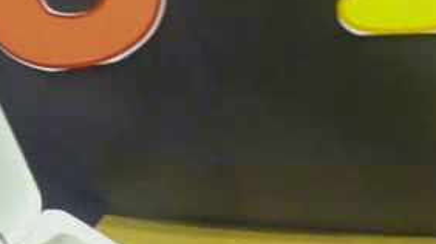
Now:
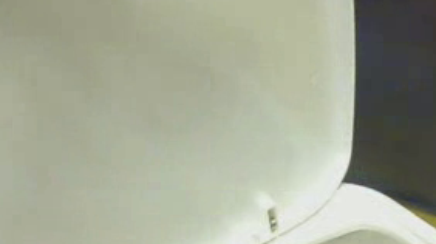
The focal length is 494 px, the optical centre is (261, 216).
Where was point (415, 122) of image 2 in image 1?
[135, 156]
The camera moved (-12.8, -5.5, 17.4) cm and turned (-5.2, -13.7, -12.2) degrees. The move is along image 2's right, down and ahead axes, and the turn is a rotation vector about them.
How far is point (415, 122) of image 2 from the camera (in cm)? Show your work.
Same point in image 1: (135, 156)
Lens distortion: too large to triangulate
Depth ≈ 49.9 cm
